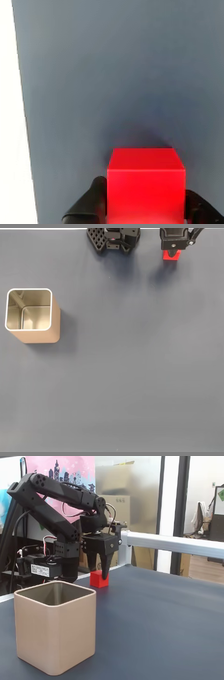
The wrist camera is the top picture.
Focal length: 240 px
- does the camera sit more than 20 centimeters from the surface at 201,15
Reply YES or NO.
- NO
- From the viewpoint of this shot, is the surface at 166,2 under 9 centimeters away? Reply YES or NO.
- NO
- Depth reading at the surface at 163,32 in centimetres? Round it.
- 15 centimeters
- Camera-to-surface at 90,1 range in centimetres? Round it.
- 15 centimeters
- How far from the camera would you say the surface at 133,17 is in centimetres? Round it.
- 15 centimeters
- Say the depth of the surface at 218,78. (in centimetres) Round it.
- 15 centimeters
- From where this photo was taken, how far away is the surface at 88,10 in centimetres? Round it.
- 15 centimeters
